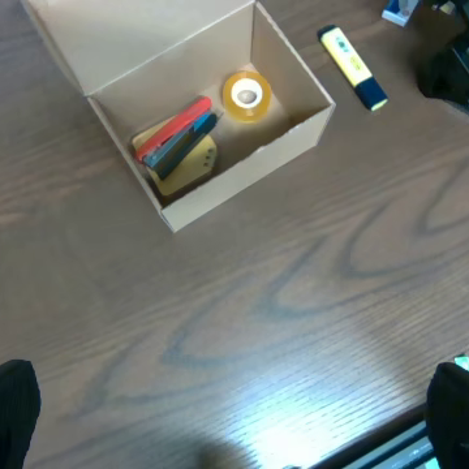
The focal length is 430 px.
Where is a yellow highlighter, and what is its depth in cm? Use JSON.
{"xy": [371, 95], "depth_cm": 48.2}
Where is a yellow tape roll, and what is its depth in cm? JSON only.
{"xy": [246, 90], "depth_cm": 48.7}
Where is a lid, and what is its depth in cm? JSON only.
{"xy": [108, 34], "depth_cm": 41.5}
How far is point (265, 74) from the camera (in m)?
0.490
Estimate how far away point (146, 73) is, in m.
0.411
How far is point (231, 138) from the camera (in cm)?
48.9
